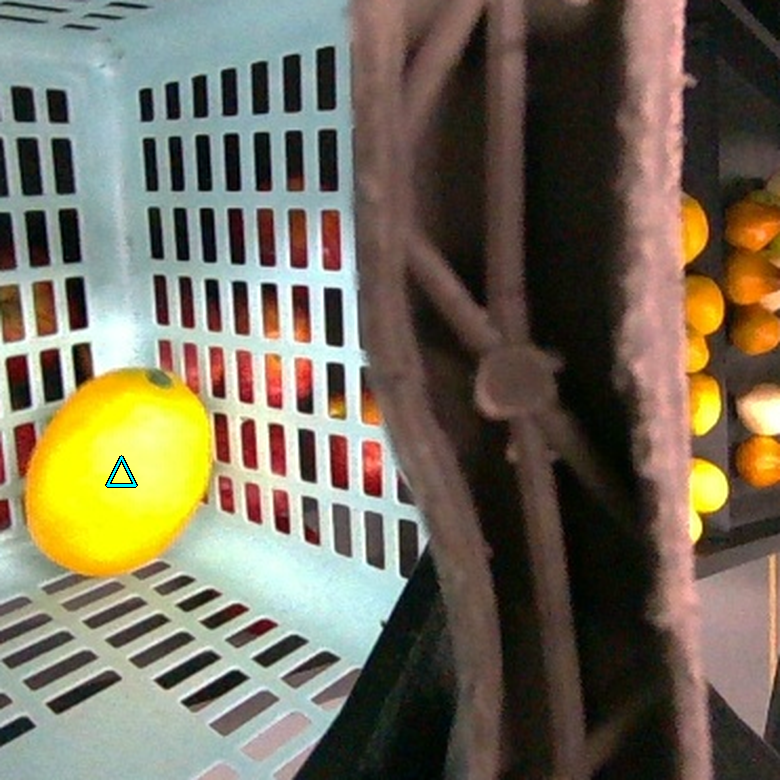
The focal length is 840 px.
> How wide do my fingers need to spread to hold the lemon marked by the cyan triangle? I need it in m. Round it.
Probably around 0.06 m.
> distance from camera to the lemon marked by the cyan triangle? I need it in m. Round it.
It's roughly 0.30 m from the lens.
